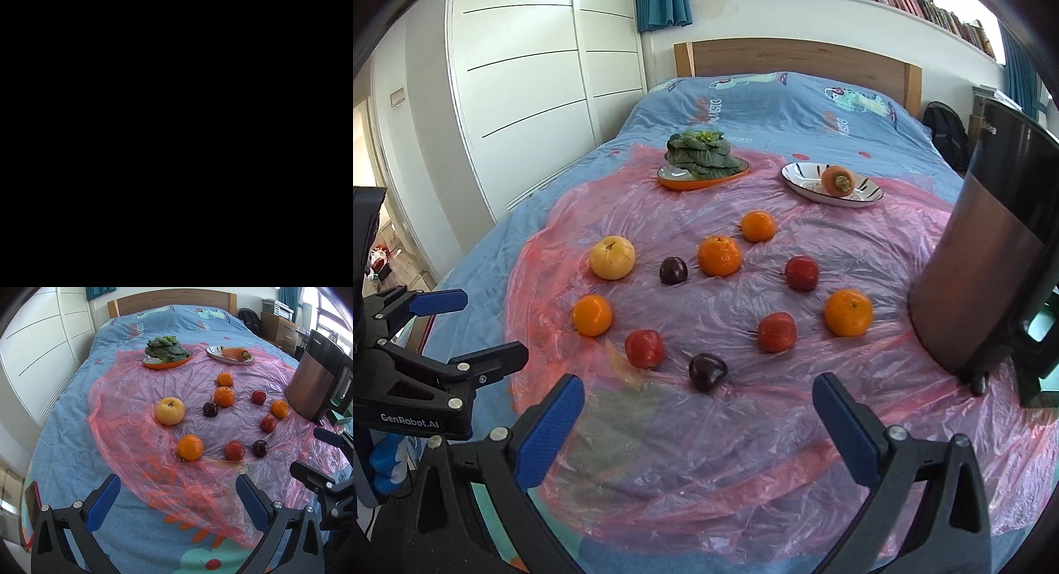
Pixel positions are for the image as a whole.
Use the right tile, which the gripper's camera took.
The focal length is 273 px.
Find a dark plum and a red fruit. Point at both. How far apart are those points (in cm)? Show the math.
Dark plum: pixel (707, 372), depth ≈ 19.3 cm
Red fruit: pixel (643, 348), depth ≈ 20.6 cm
Gap in the image plane ≈ 5.1 cm
Depth gap = 20.6 - 19.3 = 1.3 cm
Straight-line distance = √(gap in the image plane² + depth gap²) = √(5.1² + 1.3²) = 5.3 cm
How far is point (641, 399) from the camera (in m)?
0.19
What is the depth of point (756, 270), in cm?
28.1
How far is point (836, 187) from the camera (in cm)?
32.7
